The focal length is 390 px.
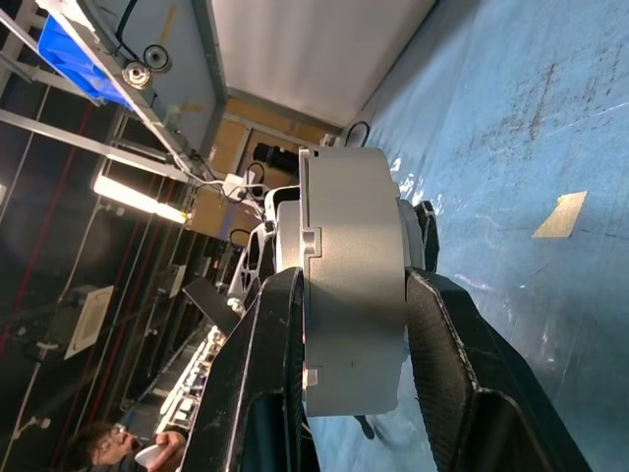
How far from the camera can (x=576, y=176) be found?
0.620 feet

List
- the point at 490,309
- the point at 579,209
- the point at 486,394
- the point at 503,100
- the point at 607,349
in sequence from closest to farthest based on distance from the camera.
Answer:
the point at 486,394 → the point at 607,349 → the point at 579,209 → the point at 490,309 → the point at 503,100

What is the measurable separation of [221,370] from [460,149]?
0.314 metres

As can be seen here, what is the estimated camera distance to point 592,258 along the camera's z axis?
0.163 metres

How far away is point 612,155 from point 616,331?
8.2cm

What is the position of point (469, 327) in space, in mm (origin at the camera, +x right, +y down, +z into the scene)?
(30, 16, 71)

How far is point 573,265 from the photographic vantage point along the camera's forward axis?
171 millimetres

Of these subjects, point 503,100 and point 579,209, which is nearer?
point 579,209

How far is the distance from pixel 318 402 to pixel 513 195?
18.9 cm

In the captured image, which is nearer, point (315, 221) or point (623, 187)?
point (315, 221)

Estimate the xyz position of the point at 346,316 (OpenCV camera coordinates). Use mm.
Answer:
(10, 20, 99)

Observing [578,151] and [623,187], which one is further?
[578,151]

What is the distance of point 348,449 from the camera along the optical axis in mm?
344

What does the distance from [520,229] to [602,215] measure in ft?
0.170

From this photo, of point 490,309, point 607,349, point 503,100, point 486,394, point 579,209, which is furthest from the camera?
point 503,100

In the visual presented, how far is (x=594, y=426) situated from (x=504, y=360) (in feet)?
0.358

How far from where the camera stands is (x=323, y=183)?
0.350 ft

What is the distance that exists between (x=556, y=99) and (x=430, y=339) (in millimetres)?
215

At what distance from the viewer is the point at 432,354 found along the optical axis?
0.255 ft

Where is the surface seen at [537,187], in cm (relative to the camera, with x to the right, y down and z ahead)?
(12.9, -3.0, 21.5)

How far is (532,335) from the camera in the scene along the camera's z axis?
180 millimetres

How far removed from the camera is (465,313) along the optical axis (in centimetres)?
7.4

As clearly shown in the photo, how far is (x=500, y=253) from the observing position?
0.226 m
